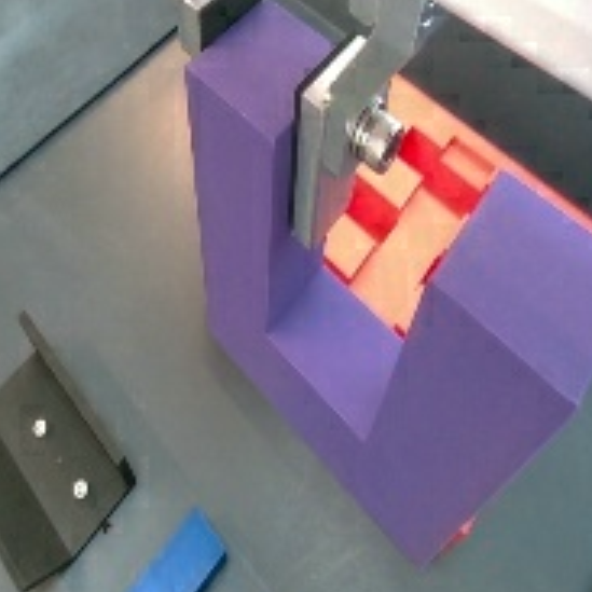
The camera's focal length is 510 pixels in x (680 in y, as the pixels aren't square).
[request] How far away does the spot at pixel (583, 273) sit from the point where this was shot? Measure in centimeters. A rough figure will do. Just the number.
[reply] 10
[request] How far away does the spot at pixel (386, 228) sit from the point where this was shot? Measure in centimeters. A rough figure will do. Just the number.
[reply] 44
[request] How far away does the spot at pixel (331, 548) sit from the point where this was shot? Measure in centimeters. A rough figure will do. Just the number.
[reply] 36
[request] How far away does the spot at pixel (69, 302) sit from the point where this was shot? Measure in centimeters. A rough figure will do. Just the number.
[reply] 42
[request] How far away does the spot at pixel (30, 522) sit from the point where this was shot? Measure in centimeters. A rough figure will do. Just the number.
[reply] 33
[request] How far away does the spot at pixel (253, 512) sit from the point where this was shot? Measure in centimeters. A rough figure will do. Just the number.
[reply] 37
